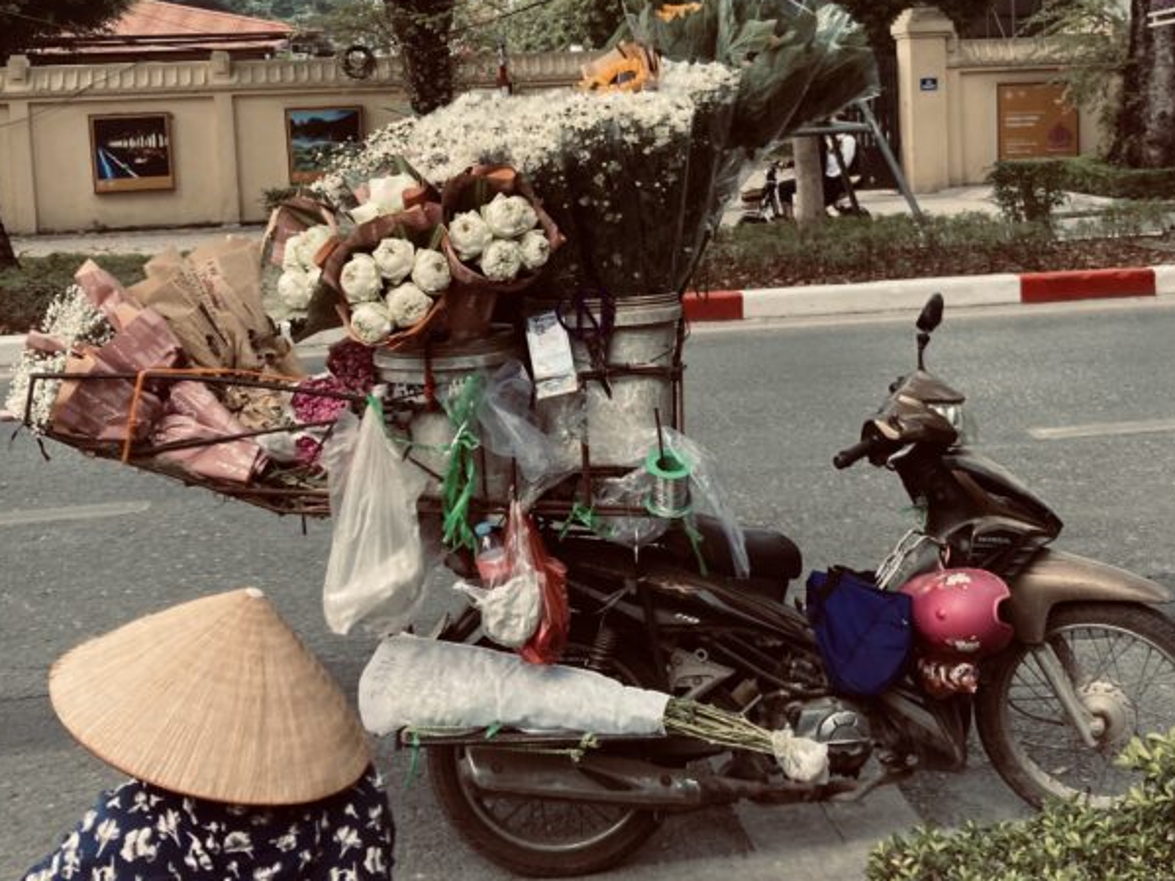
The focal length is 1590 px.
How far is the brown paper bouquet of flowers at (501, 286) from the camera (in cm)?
305.3
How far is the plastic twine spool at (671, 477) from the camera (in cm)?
332.0
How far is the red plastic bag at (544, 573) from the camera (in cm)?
319.9
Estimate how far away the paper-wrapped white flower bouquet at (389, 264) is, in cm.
303.1
